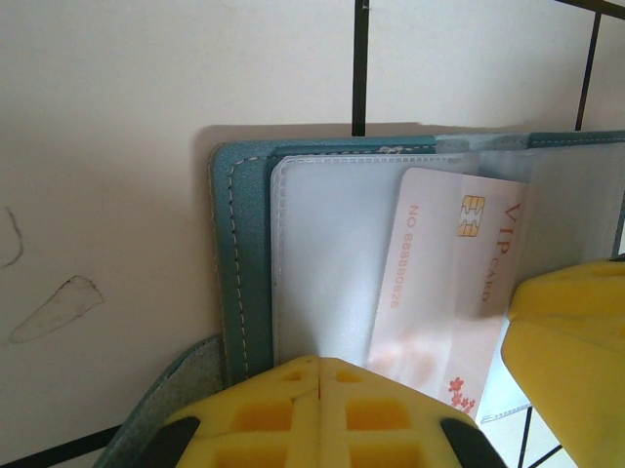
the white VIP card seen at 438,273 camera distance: 10.7 centimeters.
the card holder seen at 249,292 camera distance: 8.3 centimeters.
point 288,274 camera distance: 8.7 centimeters.
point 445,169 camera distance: 10.1 centimeters.
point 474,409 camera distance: 13.3 centimeters.
